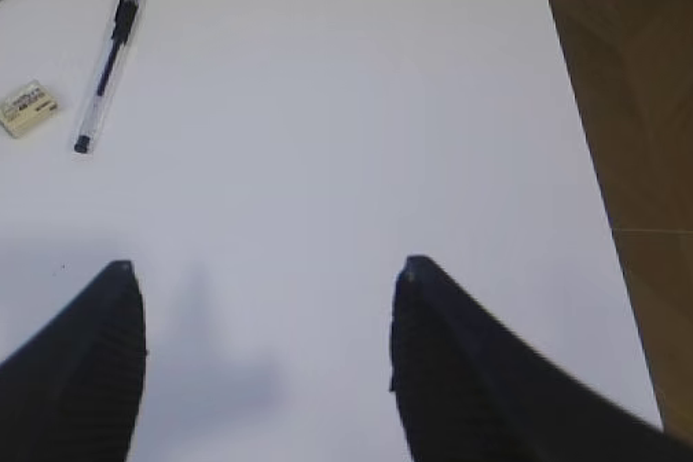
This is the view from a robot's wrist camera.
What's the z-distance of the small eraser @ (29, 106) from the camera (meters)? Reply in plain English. Measured from the camera, the small eraser @ (29, 106) is 0.405 meters away.
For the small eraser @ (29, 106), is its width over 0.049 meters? No.
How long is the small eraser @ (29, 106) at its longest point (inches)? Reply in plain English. Judging from the image, the small eraser @ (29, 106) is about 1.3 inches long.
